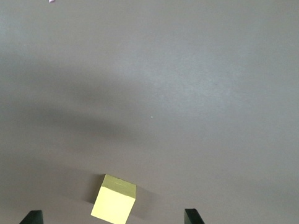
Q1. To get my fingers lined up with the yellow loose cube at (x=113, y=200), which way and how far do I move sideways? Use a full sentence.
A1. Relative to the jaws, the side-to-side position of the yellow loose cube at (x=113, y=200) is 0.6 inches left.

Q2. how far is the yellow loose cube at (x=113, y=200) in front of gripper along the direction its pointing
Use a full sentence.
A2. The approach depth from the fingertips to the yellow loose cube at (x=113, y=200) is about 9.5 inches.

